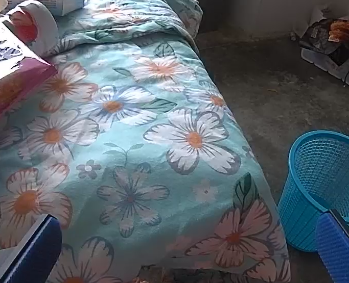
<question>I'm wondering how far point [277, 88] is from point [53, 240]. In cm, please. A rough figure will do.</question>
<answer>Straight line: 117 centimetres.</answer>
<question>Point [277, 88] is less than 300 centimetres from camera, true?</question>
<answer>yes</answer>
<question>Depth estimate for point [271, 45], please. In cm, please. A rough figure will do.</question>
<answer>About 141 centimetres from the camera.</answer>
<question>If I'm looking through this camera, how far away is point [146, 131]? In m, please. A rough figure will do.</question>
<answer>0.25 metres from the camera.</answer>
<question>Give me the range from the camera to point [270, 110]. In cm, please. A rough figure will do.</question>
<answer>Around 107 centimetres.</answer>
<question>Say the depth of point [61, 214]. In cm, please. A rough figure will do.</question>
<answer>Roughly 20 centimetres.</answer>
